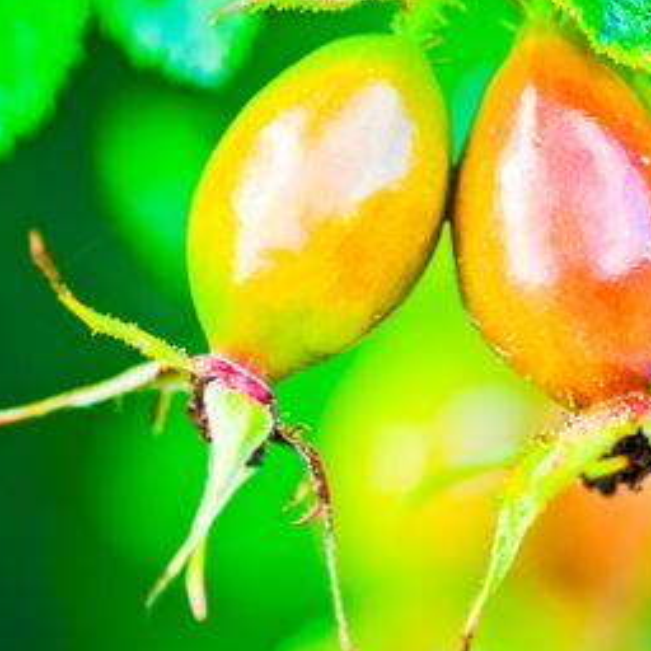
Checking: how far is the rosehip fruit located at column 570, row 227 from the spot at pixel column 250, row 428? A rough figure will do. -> 2 centimeters.
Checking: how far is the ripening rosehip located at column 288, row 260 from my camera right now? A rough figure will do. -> 14 centimeters.
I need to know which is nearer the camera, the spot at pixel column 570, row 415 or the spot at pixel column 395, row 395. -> The spot at pixel column 570, row 415.
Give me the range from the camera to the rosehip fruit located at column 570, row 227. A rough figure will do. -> 14 centimeters.
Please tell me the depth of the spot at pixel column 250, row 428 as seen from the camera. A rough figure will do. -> 14 centimeters.
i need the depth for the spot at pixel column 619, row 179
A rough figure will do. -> 14 centimeters.
